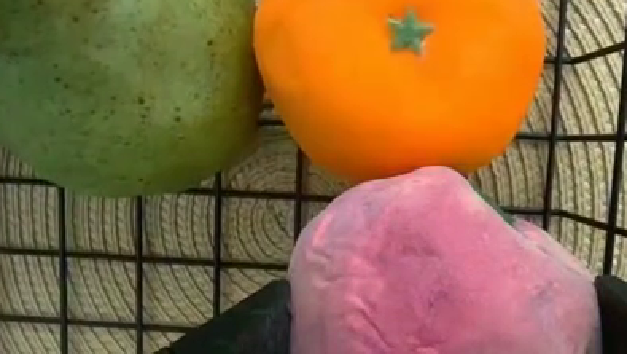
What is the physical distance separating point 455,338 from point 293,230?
10.8 centimetres

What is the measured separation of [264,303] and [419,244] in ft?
0.098

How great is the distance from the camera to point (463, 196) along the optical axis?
3.80 inches

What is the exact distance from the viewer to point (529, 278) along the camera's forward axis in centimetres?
8.8

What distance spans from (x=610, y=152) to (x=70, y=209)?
199mm

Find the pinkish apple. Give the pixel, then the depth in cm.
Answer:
(436,329), 8.8 cm

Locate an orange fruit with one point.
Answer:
(400, 42)

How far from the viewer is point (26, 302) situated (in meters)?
0.217

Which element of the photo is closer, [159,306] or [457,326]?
[457,326]

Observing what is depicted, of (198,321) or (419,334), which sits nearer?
(419,334)

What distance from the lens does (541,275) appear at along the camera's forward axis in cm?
8.9

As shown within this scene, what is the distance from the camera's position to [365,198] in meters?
0.103

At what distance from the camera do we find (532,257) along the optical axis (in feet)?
0.298

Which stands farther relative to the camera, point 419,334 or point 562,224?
point 562,224

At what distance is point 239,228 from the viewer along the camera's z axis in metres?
0.195

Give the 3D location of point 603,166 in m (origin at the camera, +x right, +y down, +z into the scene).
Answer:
(0.101, -0.004, 0.167)

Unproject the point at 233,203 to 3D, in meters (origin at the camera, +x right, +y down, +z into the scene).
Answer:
(-0.028, 0.010, 0.195)

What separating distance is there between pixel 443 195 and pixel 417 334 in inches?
1.04

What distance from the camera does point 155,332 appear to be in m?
0.204

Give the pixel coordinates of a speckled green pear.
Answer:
(78,51)
